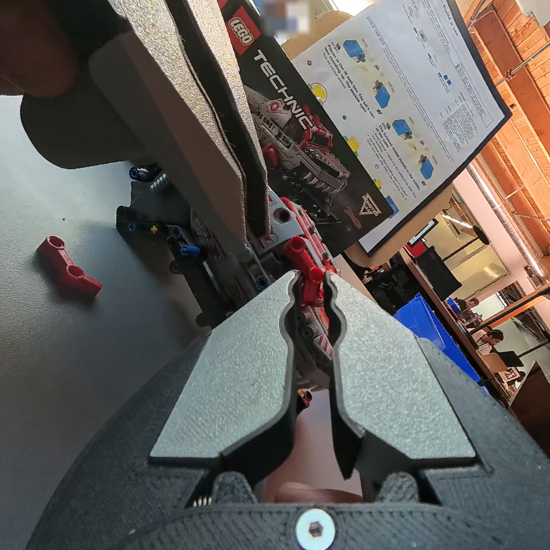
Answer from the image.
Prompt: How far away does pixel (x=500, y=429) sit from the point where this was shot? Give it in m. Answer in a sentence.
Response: Its depth is about 0.061 meters.

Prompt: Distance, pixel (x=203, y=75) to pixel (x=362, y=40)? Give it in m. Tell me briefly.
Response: Around 0.505 meters, point to point.

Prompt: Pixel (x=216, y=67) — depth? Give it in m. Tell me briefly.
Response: Approximately 0.126 meters.

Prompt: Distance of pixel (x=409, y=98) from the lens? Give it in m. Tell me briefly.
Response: Around 0.536 meters.

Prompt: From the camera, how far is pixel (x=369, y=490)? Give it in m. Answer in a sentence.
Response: It's 0.170 meters away.

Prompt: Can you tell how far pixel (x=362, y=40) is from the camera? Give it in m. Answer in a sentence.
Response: Pixel (x=362, y=40) sits about 0.518 meters away.

